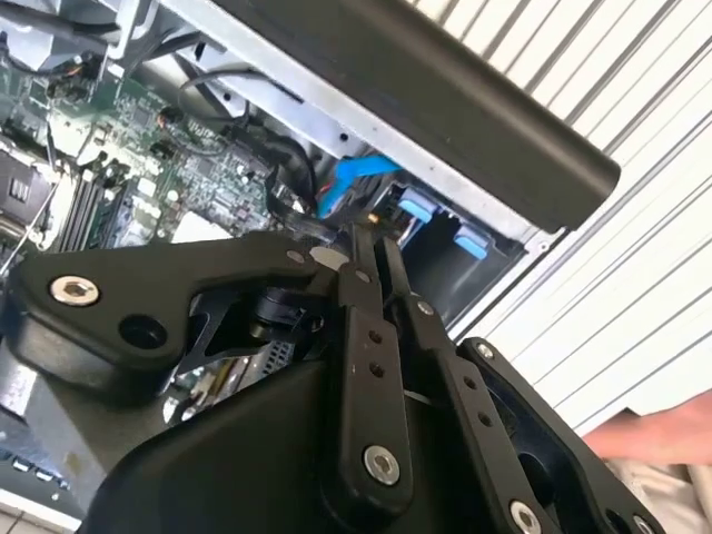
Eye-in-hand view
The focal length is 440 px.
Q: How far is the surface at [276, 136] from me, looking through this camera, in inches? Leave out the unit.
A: 13.1
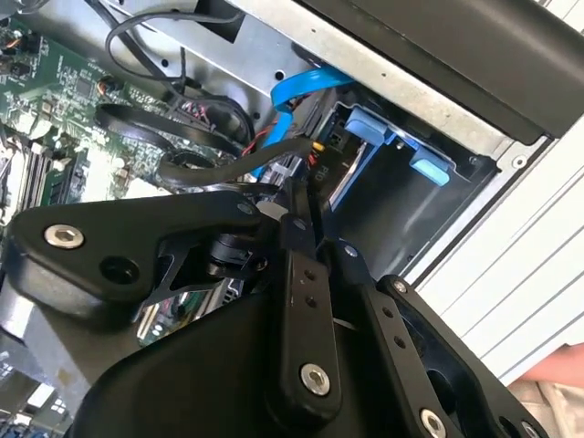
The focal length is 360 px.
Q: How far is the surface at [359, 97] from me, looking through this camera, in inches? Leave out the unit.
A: 5.7
